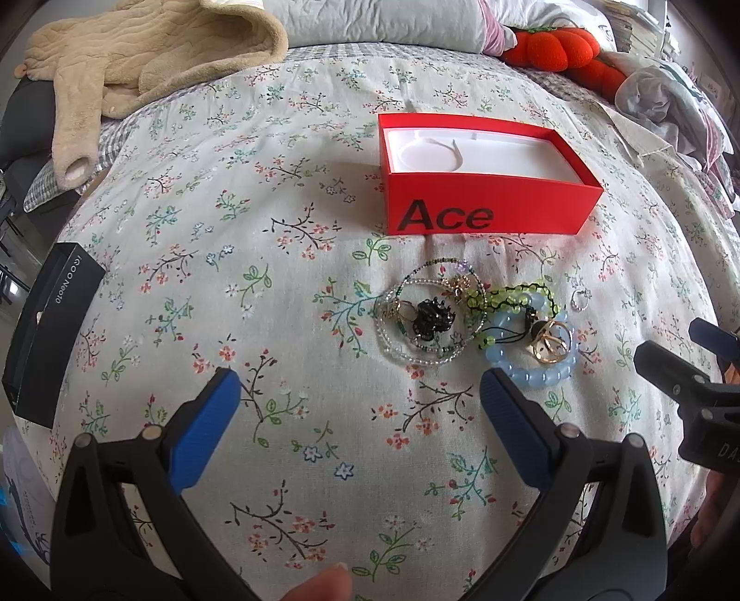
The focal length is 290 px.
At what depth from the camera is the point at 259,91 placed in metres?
0.36

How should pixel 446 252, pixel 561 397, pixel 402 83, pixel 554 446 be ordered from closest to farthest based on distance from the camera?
pixel 554 446 < pixel 561 397 < pixel 446 252 < pixel 402 83

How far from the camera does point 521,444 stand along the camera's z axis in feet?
0.22

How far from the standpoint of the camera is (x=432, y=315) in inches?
6.38

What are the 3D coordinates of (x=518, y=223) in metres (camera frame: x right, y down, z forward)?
(0.124, -0.053, 0.191)

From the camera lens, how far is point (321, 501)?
0.11 metres

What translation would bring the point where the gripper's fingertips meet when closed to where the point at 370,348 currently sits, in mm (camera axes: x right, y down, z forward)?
(8, -2, 34)

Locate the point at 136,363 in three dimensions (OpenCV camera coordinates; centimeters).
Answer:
(-15.6, 5.1, 15.2)

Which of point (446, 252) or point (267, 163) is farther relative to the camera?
point (267, 163)

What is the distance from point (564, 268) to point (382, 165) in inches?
6.67

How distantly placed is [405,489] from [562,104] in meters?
0.64

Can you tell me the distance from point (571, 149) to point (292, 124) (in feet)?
1.09

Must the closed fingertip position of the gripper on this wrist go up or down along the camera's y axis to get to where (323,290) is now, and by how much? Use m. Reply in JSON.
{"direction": "up", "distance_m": 0.036}

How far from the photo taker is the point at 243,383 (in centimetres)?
15.4

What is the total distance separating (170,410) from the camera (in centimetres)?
13.7

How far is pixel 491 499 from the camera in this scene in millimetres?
108

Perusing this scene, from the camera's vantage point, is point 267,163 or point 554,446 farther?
point 267,163

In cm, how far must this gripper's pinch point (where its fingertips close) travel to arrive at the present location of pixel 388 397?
3.2

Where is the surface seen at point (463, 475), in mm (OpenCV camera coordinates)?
(55, 95, 118)

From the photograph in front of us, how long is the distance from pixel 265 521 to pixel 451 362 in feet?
0.46

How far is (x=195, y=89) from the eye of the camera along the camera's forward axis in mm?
373

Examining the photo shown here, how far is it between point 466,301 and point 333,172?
0.522 ft

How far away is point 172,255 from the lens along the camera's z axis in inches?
7.89

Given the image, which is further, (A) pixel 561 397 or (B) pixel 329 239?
(B) pixel 329 239

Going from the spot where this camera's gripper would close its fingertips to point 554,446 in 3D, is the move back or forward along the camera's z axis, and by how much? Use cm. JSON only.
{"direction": "back", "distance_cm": 7.6}

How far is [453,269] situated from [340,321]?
86mm

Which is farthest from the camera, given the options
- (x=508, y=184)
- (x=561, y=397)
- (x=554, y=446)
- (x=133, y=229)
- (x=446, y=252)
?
(x=133, y=229)
